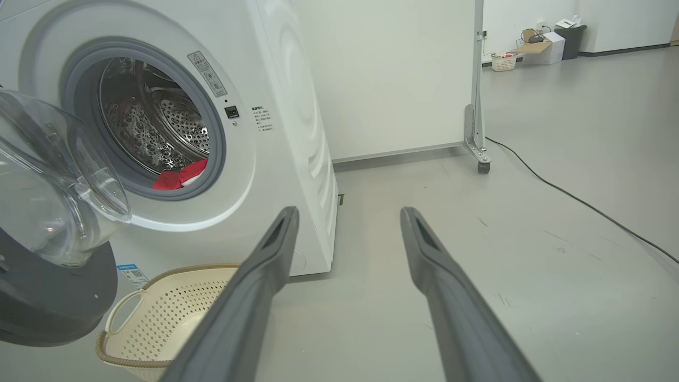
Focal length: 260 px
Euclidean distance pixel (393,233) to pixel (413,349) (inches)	12.6
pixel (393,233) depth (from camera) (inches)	29.0
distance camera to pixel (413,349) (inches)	18.1
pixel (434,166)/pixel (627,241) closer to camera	pixel (627,241)
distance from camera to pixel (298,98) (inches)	22.4
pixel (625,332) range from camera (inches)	15.7
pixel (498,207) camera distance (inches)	28.9
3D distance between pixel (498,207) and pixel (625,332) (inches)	15.0
